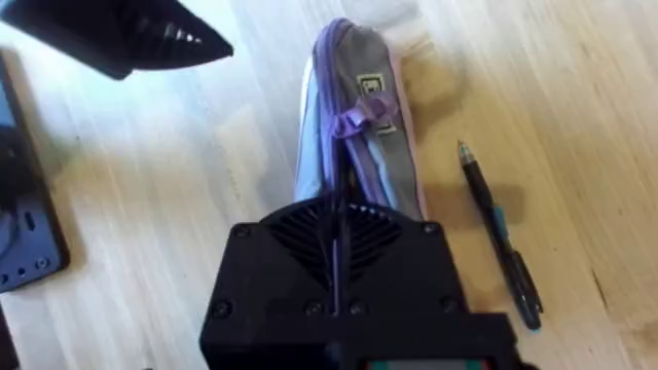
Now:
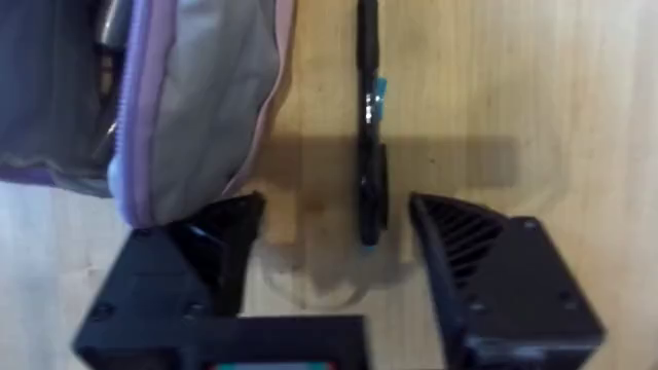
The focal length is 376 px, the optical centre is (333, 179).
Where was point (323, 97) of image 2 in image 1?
[461, 234]
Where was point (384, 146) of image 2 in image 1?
[517, 252]
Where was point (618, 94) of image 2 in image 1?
out of view
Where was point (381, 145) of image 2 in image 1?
[515, 252]
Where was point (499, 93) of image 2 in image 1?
[583, 186]
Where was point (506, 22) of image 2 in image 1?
[567, 138]
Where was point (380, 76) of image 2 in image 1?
[495, 205]
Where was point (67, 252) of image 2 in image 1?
out of view
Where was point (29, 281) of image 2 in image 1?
out of view
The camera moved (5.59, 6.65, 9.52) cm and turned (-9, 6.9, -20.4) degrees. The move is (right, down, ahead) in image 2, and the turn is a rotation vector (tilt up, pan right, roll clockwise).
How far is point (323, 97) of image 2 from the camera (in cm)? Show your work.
Same point in image 1: (461, 234)
Lens distortion: small
Without the rotation = (461, 234) rotated by (9, -6.9, 20.4) degrees = (396, 206)
Parallax in y = 206 - 97 = 109 px
Pixels from centre = 206 - 179 = 27 px
Depth = (focal length × move down - pixels from centre × move ahead) / parallax = (376 × 6.65 - 27 × 9.52) / 109 = (2500.4 - 257.04) / 109 = 2243.36 / 109 = 20.6 cm
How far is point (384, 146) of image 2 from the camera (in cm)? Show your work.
Same point in image 1: (517, 252)
Lens distortion: small
Without the rotation = (517, 252) rotated by (9, -6.9, 20.4) degrees = (437, 239)
Parallax in y = 239 - 146 = 93 px
Pixels from centre = 239 - 179 = 60 px
Depth = (focal length × move down - pixels from centre × move ahead) / parallax = (376 × 6.65 - 60 × 9.52) / 93 = (2500.4 - 571.2) / 93 = 1929.2 / 93 = 20.7 cm
